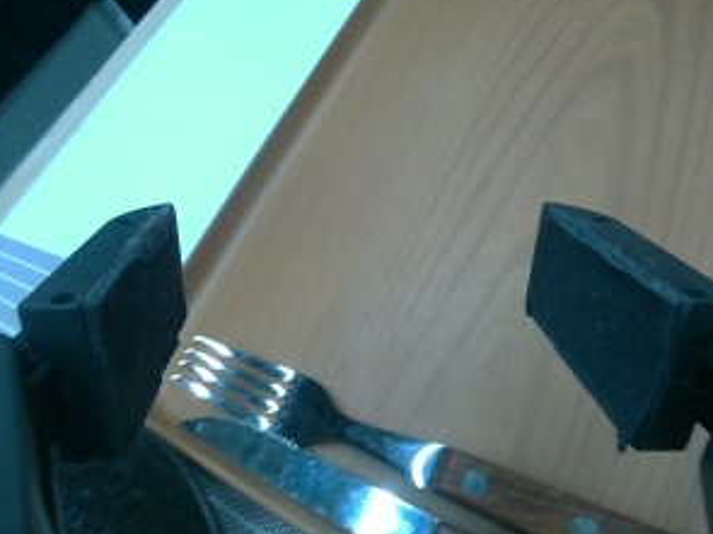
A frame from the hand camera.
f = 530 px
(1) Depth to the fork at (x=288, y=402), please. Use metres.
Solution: 0.18 metres
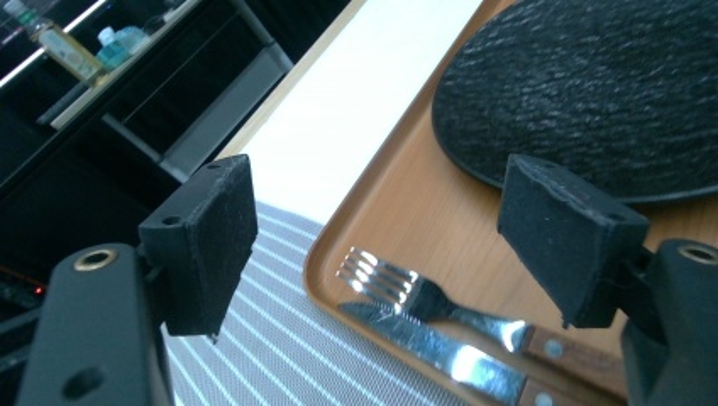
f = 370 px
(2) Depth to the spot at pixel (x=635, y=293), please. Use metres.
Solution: 0.07 metres
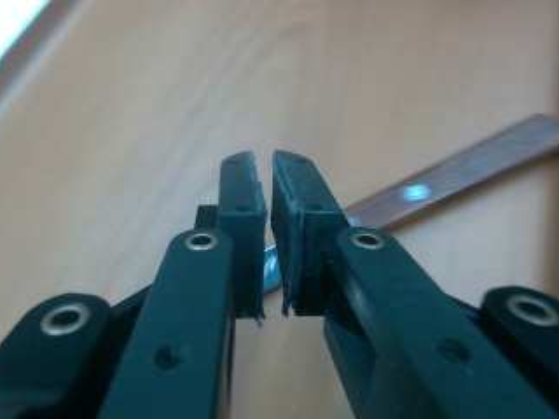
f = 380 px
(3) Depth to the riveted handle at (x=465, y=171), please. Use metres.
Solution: 0.15 metres
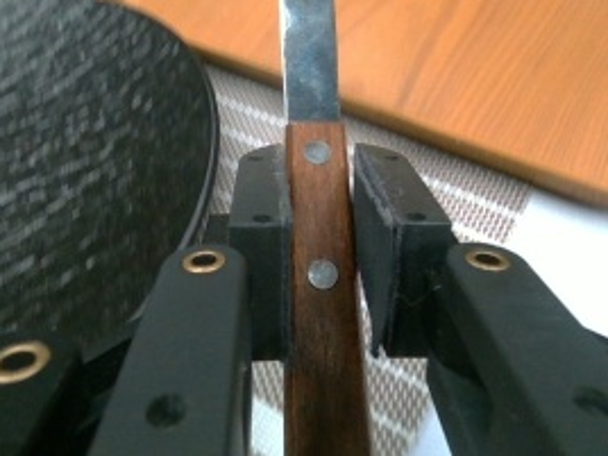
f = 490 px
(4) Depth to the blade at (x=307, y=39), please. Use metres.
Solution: 0.12 metres
